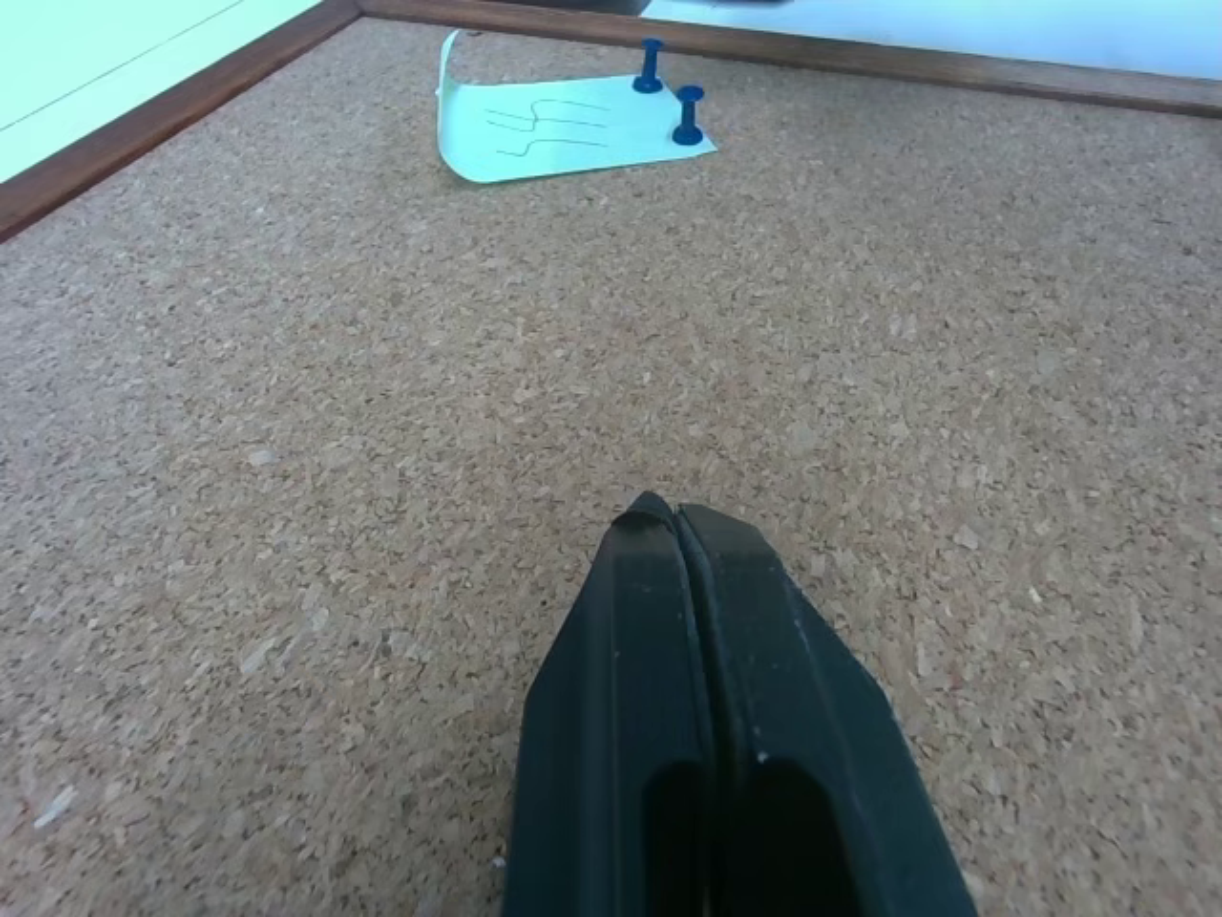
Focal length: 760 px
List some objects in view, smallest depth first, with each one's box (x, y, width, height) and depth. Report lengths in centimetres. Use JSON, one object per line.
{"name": "blue push pin", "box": [672, 86, 33, 59], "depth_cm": 18.4}
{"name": "light blue paper note", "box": [437, 31, 279, 152], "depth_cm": 18.9}
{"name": "blue push pin", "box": [632, 38, 31, 56], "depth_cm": 20.4}

